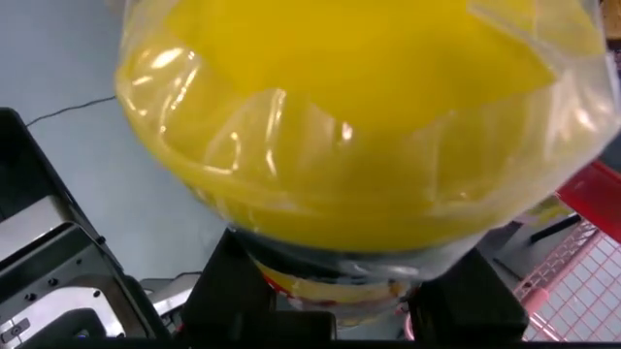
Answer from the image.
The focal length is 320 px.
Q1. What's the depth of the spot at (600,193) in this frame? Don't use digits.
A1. twenty-two centimetres

